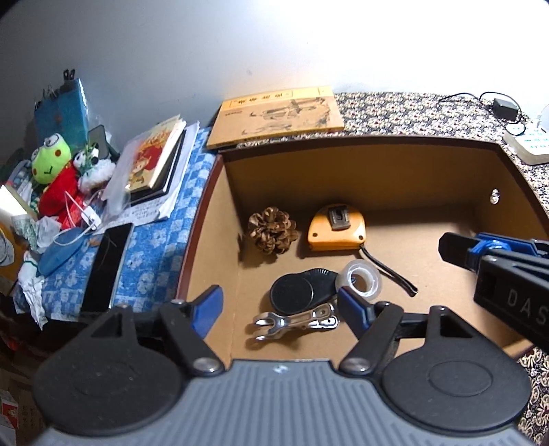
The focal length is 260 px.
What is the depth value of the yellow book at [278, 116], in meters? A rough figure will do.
Approx. 0.45 m

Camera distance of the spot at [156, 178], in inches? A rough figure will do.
Approx. 16 in

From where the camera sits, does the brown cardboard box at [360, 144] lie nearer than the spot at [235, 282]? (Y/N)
Y

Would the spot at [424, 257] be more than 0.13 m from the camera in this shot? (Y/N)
Y

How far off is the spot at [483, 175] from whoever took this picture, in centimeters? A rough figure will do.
Approx. 23 cm

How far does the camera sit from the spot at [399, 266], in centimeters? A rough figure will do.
Approx. 25 cm

